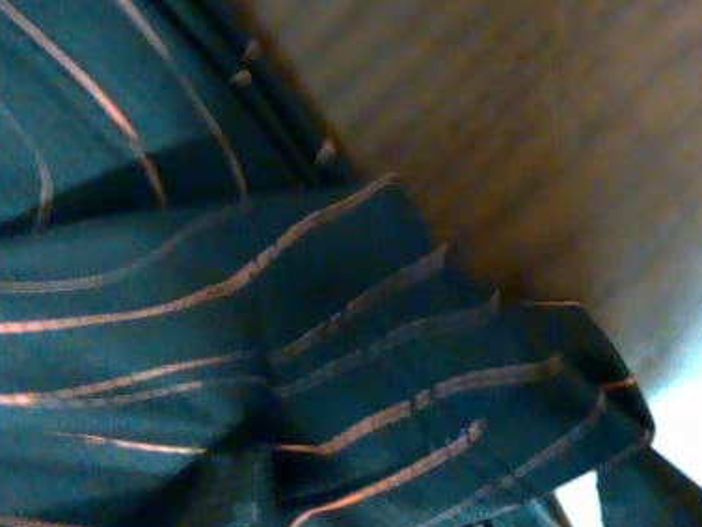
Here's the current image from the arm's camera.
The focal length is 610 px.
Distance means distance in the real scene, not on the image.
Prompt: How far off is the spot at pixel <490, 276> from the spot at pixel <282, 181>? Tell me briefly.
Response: About 32 millimeters.

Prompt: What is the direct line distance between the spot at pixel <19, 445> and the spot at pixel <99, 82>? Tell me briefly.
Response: It's about 60 millimeters.

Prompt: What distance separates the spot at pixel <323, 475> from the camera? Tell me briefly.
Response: It's 88 millimeters away.

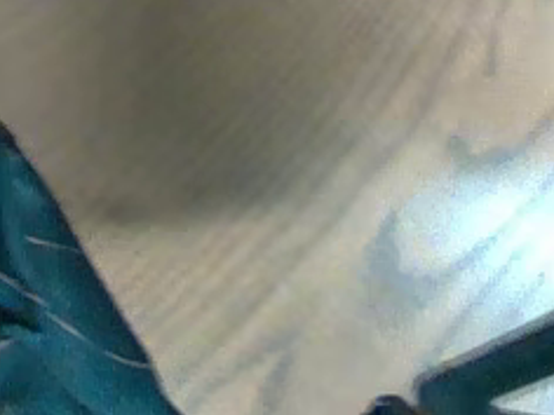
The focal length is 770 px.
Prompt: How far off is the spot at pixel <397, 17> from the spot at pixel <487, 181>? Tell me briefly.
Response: About 84 millimeters.

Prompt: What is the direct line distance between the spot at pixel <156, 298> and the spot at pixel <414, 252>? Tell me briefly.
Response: It's about 121 millimeters.

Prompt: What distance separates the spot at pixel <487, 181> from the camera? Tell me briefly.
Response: It's 354 millimeters away.

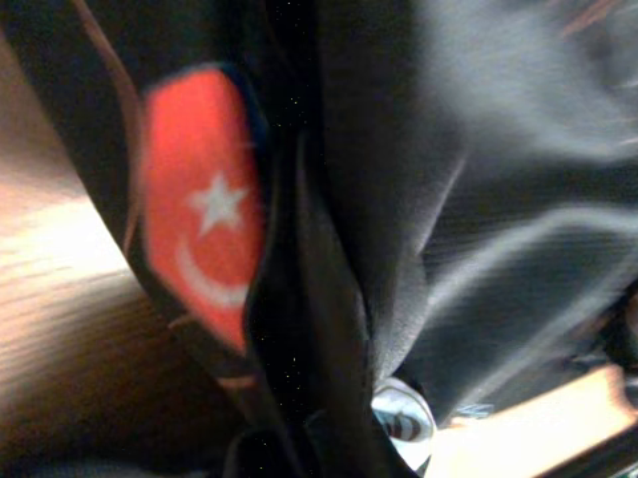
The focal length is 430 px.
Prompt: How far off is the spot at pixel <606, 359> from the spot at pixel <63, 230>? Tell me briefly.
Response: About 282 millimeters.

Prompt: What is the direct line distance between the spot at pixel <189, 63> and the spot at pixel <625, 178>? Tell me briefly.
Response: It's about 173 millimeters.

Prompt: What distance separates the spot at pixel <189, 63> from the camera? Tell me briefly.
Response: It's 88 millimeters away.

